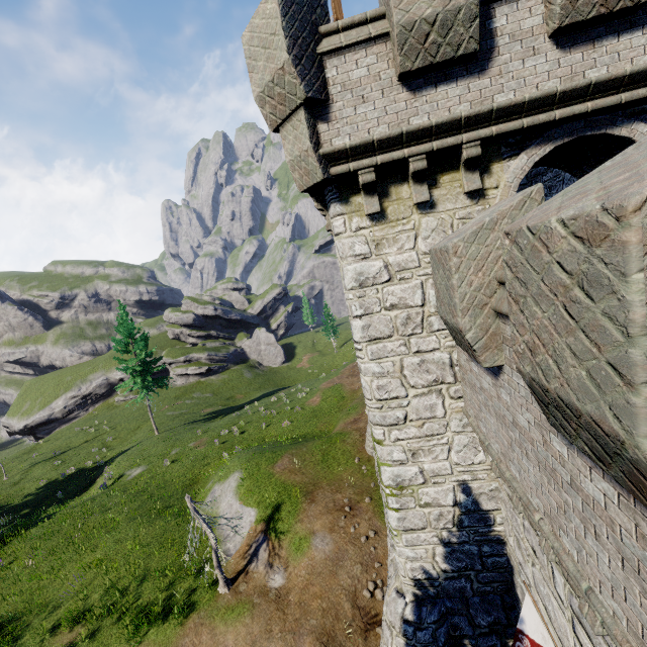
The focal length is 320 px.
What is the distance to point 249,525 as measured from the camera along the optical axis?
1596cm

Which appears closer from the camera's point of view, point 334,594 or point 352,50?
point 352,50

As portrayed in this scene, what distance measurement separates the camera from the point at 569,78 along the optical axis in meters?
5.62

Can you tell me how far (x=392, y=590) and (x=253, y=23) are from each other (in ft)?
44.4

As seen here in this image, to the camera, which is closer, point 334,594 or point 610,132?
point 610,132

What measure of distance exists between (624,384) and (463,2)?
658 cm

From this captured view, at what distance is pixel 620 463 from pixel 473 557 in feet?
26.6

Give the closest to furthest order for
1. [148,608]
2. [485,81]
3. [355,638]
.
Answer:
[485,81], [355,638], [148,608]

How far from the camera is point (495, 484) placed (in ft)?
24.9

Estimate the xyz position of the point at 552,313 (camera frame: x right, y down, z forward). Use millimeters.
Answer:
(1489, -62, 2104)

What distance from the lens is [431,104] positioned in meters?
5.95

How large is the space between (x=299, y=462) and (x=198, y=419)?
26.6 metres

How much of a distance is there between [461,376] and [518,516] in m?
2.96

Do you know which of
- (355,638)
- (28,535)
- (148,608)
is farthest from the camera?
(28,535)

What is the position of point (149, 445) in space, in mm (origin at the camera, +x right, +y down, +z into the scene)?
(-17654, 12332, 32750)

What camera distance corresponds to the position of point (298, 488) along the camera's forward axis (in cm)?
1698

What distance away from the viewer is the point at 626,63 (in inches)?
216

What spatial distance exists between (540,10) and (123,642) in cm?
2280

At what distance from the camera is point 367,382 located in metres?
7.64

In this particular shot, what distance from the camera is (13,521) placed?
1101 inches

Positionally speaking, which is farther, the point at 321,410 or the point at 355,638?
the point at 321,410

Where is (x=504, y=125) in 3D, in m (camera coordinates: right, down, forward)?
(3.33, -3.63, 5.93)

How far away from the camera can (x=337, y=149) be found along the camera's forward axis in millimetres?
6230
